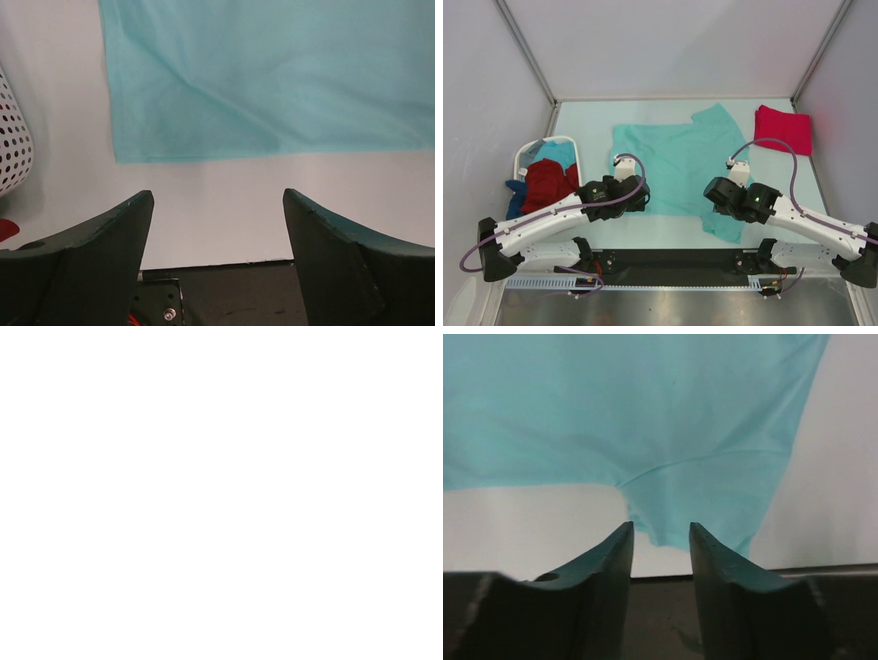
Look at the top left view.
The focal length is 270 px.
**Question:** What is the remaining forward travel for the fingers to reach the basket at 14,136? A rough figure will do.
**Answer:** 10 centimeters

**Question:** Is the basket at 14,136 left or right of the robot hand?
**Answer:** left

